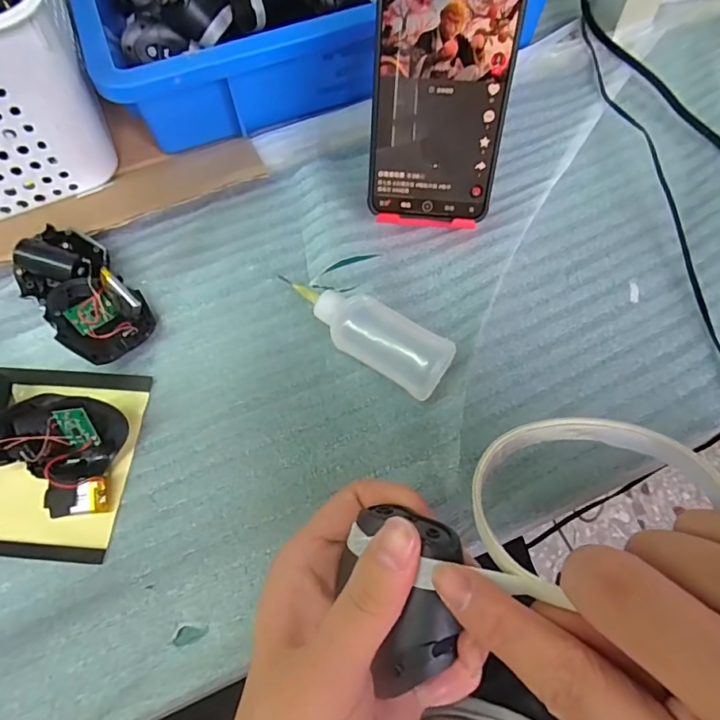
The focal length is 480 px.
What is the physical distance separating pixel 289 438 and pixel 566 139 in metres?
0.308

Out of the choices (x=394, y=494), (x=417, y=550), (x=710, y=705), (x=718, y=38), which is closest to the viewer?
(x=710, y=705)

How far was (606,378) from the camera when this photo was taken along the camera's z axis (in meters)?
0.294

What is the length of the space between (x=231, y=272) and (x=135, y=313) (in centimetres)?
6.9

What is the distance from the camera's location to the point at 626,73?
0.399 metres

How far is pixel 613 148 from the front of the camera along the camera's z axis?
1.215ft

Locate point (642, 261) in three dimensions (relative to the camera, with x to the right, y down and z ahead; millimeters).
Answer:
(192, -67, 328)

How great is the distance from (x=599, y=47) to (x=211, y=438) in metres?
0.444

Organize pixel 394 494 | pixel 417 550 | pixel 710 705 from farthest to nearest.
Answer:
pixel 394 494, pixel 417 550, pixel 710 705

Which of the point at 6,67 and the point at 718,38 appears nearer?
the point at 6,67

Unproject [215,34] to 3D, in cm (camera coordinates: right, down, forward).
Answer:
(-11.2, -25.2, 37.5)

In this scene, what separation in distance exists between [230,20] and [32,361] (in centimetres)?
30.0

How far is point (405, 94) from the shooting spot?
0.921 feet

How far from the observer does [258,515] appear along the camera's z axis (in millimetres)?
262

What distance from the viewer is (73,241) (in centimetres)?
31.9

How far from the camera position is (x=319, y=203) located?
349 millimetres

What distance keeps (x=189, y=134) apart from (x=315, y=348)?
0.692ft

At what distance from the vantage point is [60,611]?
0.245 meters

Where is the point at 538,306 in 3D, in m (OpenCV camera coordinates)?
(0.117, -0.035, 0.316)

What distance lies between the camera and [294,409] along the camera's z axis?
28.8 centimetres

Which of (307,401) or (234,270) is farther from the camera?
(234,270)

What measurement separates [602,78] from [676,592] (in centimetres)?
42.0

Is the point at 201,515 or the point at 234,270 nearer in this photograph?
the point at 201,515
